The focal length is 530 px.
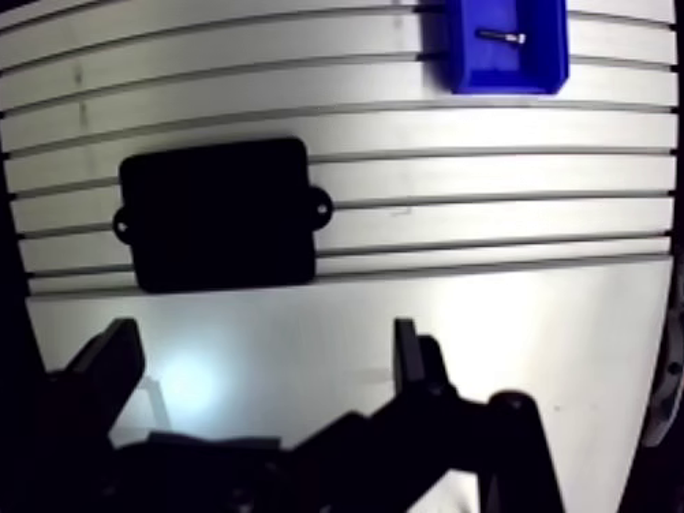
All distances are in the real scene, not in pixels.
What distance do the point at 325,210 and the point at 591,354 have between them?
0.363 m

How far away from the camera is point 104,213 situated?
54.3cm

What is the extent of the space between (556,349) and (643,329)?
0.123 meters

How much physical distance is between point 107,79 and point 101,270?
21.9cm

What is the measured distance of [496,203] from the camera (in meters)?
0.539

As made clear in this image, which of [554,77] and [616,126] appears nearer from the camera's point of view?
[554,77]

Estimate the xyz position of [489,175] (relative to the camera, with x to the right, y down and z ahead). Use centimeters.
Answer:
(15.4, -8.6, 52.9)

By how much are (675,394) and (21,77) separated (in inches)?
35.86

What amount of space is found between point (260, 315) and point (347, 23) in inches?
12.67

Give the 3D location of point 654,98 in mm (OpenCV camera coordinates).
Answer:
(352, -182, 497)

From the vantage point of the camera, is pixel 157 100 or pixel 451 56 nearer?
pixel 451 56

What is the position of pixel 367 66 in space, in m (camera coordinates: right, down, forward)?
(0.025, -0.190, 0.498)

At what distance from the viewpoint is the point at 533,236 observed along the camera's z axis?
552mm

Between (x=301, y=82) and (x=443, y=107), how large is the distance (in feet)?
0.477

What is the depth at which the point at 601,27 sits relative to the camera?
476mm

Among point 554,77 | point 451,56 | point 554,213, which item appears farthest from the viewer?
point 554,213

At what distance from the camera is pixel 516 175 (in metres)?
0.529

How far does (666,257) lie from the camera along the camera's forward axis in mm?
544

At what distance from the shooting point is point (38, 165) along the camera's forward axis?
20.70 inches

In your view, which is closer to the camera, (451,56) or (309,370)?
(451,56)

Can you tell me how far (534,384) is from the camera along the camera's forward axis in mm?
590

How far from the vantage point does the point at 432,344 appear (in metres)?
0.151

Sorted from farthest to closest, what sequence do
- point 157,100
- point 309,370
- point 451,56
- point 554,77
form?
point 309,370, point 157,100, point 451,56, point 554,77
